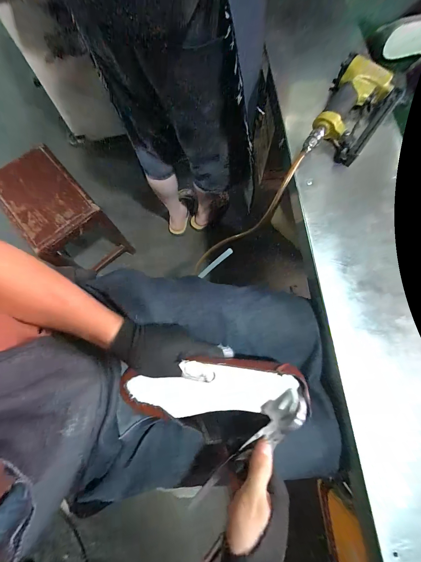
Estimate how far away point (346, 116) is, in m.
0.416
